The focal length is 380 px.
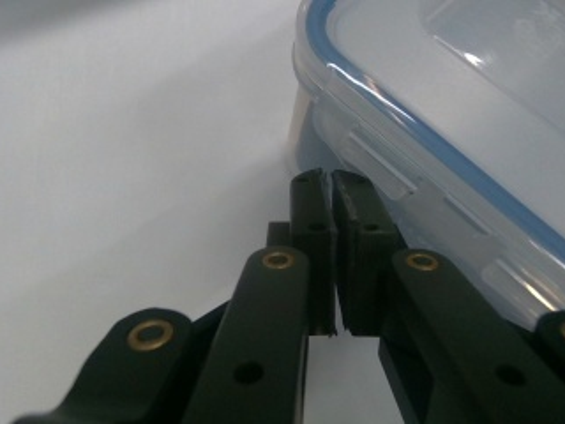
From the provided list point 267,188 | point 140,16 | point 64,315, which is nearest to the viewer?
point 64,315

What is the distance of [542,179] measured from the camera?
163 millimetres

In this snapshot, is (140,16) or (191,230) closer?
(191,230)

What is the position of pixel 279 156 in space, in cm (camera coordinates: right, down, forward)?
(-0.1, -2.2, 15.2)

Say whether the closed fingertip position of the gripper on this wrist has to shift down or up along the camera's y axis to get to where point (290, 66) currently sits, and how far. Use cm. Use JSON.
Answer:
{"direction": "up", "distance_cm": 6.6}

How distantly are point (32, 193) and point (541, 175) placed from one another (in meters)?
0.20

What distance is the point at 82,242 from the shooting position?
13.2 cm

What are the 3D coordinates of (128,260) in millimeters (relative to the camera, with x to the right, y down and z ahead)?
(-52, 16, 131)

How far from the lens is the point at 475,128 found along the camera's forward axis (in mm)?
169

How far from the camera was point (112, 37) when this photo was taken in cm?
16.1

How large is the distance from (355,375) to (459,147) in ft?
0.35

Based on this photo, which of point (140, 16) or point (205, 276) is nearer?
point (205, 276)

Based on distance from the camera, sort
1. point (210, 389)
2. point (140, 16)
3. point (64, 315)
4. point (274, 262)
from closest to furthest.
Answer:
1. point (210, 389)
2. point (274, 262)
3. point (64, 315)
4. point (140, 16)

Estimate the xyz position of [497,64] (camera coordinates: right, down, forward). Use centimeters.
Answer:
(10.7, -7.3, 18.4)

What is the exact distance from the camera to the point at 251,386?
50 mm

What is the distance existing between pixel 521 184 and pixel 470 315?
0.13 meters

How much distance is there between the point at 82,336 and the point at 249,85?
11.1 cm

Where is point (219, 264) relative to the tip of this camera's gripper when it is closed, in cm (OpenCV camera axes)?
(-3.7, 1.6, 2.4)

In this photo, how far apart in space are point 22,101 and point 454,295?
0.16 metres

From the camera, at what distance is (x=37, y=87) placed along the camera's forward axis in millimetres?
150

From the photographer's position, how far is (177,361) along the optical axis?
0.188 feet

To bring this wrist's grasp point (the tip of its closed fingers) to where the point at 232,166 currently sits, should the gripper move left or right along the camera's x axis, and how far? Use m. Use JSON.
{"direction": "left", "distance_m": 0.035}

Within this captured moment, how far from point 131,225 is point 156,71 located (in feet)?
0.22

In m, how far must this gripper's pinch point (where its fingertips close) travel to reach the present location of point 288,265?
0.04

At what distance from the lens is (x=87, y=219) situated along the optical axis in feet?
0.44

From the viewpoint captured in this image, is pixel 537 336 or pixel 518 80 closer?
pixel 537 336

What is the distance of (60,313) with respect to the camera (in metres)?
0.12
